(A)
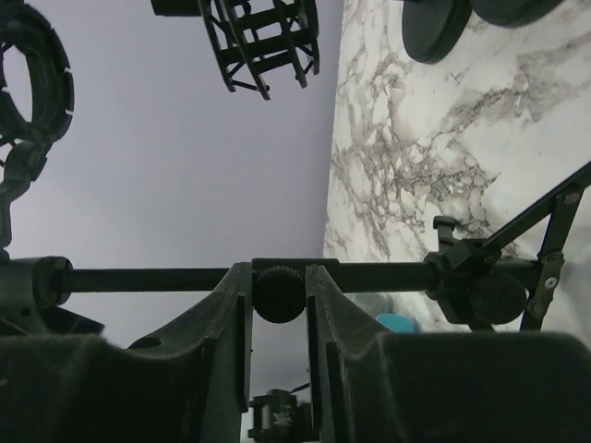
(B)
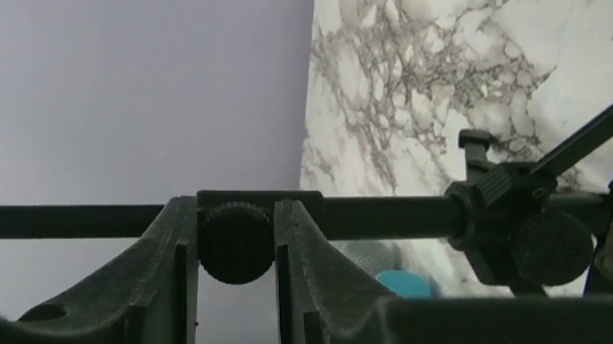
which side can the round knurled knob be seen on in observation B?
Right.
